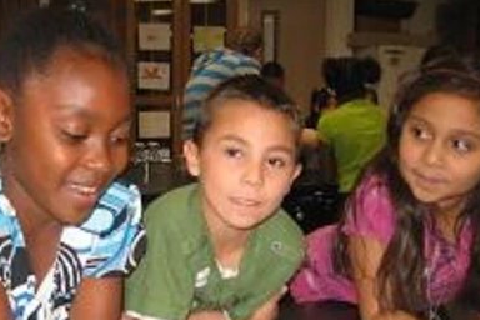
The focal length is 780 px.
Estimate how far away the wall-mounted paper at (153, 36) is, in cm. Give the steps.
Opposite edges: (137, 36), (171, 36)
Actual size: about 16.1 cm
Size in the image = 171 - 137 = 34 px
Distance = focal length * actual size / size in the image = 780 * 16.1 / 34 = 369.4 cm
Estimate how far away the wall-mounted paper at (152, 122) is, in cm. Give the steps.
Opposite edges: (137, 124), (170, 124)
Actual size: about 16.3 cm
Size in the image = 170 - 137 = 33 px
Distance = focal length * actual size / size in the image = 780 * 16.3 / 33 = 385.3 cm
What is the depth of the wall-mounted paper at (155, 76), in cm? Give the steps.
Opposite edges: (137, 76), (170, 76)
Actual size: about 15.9 cm
Size in the image = 170 - 137 = 33 px
Distance = focal length * actual size / size in the image = 780 * 15.9 / 33 = 375.8 cm
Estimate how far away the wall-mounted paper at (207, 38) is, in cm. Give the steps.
Opposite edges: (192, 39), (224, 39)
Actual size: about 15.8 cm
Size in the image = 224 - 192 = 32 px
Distance = focal length * actual size / size in the image = 780 * 15.8 / 32 = 385.1 cm
